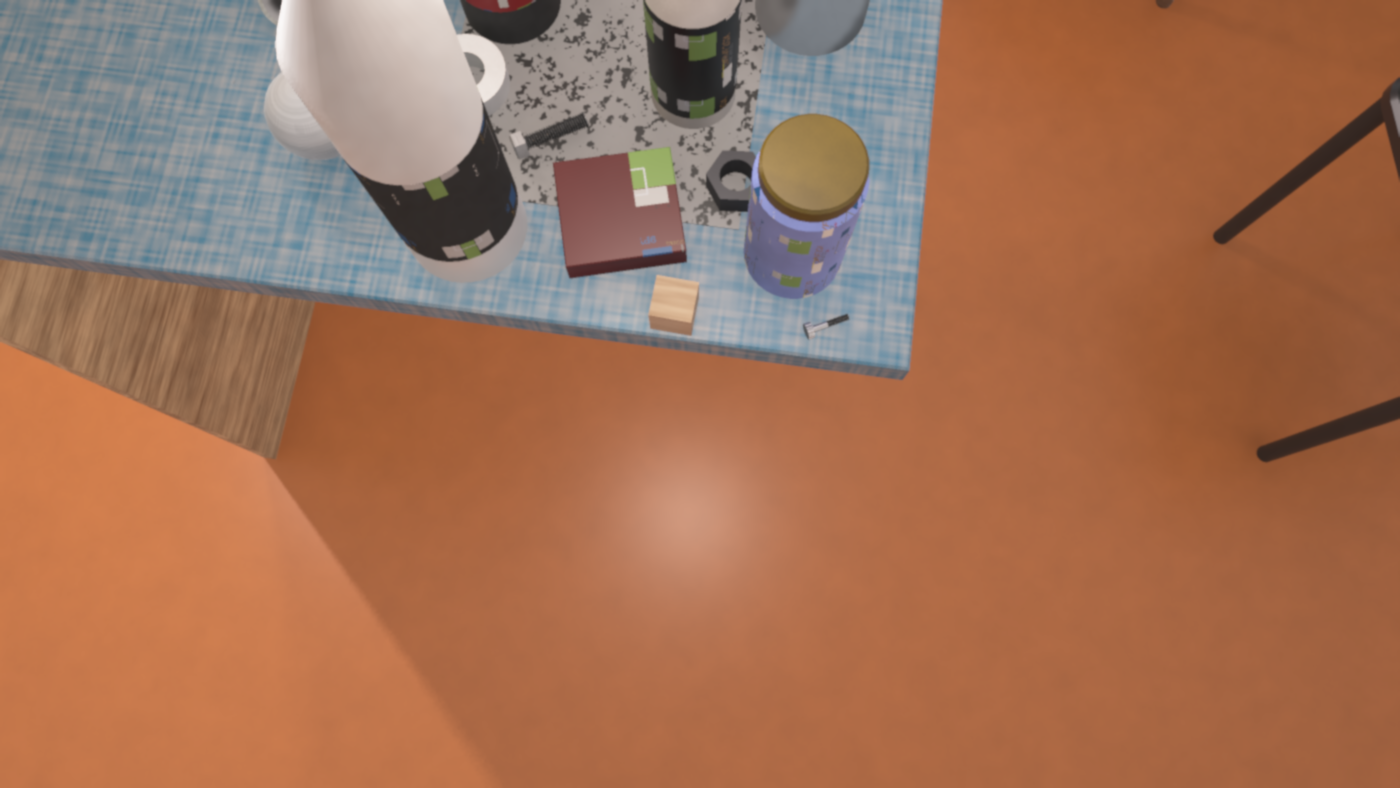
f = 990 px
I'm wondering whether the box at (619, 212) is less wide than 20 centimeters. Yes
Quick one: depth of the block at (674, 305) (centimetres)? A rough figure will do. About 68 centimeters
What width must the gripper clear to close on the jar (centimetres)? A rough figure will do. About 7 centimeters
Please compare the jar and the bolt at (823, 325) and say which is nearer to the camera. The jar
